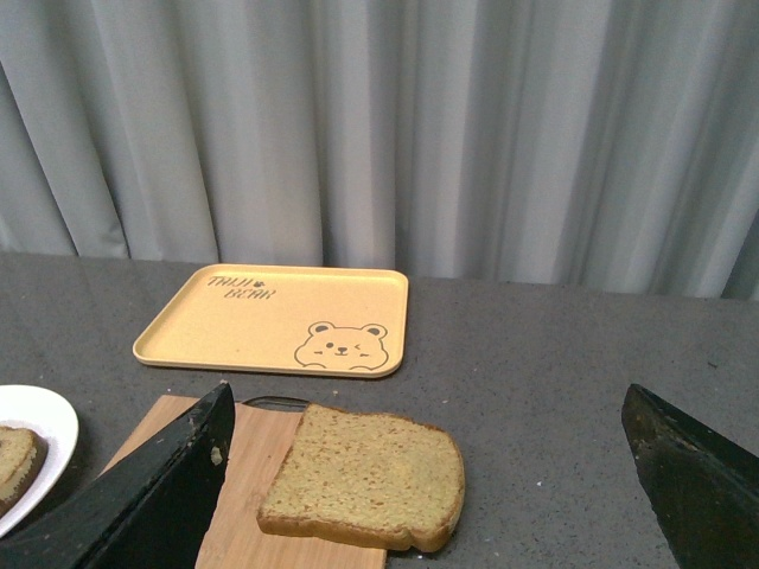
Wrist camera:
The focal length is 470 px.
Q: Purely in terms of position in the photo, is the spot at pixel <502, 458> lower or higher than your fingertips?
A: lower
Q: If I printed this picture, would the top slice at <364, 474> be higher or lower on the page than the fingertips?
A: lower
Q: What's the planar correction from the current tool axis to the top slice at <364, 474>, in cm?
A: 2.1 left; 23.9 down
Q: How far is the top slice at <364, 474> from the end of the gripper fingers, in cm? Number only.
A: 29.4
